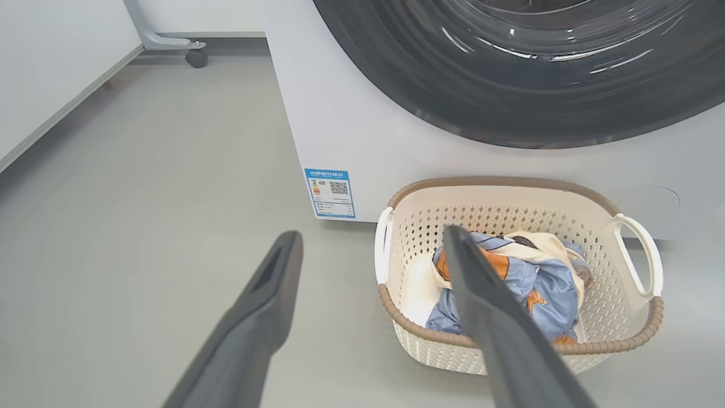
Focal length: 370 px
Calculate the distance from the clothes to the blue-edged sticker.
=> 31.9 cm.
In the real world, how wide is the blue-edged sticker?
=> 6.6 cm.
